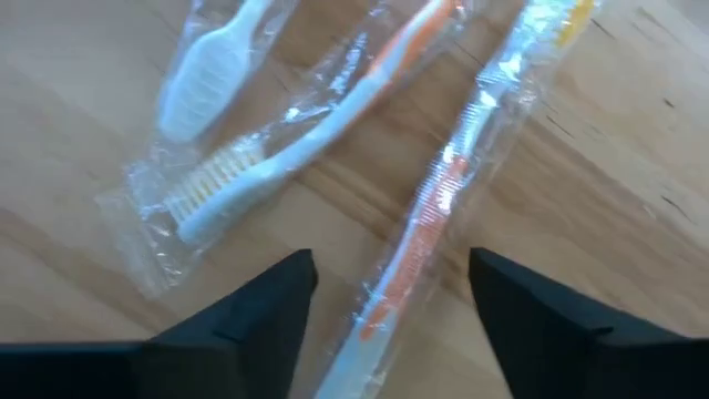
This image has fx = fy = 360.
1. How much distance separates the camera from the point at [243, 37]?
That's 3.5 inches.
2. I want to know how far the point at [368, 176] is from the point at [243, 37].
It's about 1.8 inches.
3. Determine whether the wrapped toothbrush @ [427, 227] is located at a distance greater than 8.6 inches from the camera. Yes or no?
No.
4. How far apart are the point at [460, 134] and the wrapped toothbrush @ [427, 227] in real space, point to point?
1.0 inches
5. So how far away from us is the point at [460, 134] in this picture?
The camera is 3.8 inches from the point at [460, 134].
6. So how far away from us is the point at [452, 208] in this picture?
I'd estimate 3.8 inches.
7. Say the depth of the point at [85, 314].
It's 3.4 inches away.
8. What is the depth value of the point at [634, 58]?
Roughly 4.0 inches from the viewpoint.
